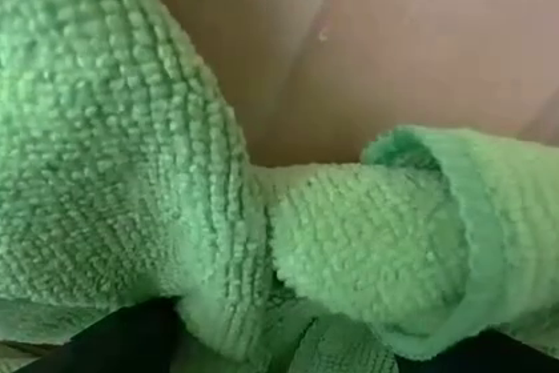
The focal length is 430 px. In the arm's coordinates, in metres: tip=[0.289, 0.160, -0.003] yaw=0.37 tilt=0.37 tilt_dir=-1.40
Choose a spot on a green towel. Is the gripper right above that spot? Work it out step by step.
Green towel: at (51, 187)
Going straight down, the gripper lands at: (287, 310)
Gap right in the picture ~ -0.044 m
Gap up in the picture ~ 0.043 m
Picture right, in the arm's axes = (cos(yaw), sin(yaw)) = (cos(0.37), sin(0.37)) = (0.932, 0.362)
Picture up, in the arm's axes = (-sin(yaw), cos(yaw)) = (-0.362, 0.932)
Move = gap right * picture right + gap up * picture up = -0.044 * (0.932, 0.362) + 0.043 * (-0.362, 0.932) = (-0.057, 0.024) m
New position = tip + move = (0.289, 0.160) + (-0.057, 0.024) = (0.232, 0.184) m
Distance to move = sqrt((-0.057)**2 + 0.024**2) = 0.062 m
Lined up (within 0.02 m)? 0.062 >= 0.02, so no
